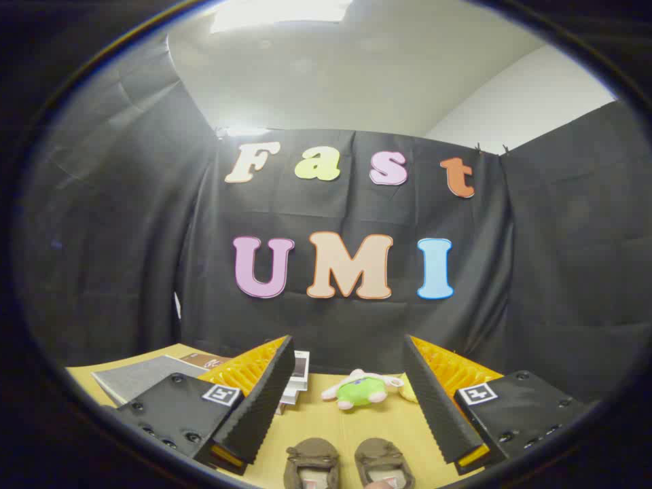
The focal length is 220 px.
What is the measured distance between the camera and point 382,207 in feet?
3.402

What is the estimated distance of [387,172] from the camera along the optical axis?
3.567ft

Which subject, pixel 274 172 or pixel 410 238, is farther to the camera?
pixel 274 172

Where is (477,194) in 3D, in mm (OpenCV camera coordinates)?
(825, -332, 998)

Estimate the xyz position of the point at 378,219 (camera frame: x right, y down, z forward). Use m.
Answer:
(0.245, -0.136, 1.022)

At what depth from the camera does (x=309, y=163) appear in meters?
1.146

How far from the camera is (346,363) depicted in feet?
2.855

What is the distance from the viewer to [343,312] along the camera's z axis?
3.052 ft

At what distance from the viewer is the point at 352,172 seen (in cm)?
110.8

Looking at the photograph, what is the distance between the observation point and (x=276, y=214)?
3.575 feet

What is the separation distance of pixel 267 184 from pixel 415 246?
85.0 cm

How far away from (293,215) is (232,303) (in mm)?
584

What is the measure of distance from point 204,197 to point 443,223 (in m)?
1.329

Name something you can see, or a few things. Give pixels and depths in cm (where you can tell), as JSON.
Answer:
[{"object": "tan table", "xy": [335, 424]}, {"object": "green plush toy", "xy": [360, 391], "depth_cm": 45.3}, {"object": "grey book", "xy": [142, 375]}]

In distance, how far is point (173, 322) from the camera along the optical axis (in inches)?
35.88

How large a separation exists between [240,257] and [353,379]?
2.718ft

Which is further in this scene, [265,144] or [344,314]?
[265,144]

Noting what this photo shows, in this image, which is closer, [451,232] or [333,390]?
[333,390]
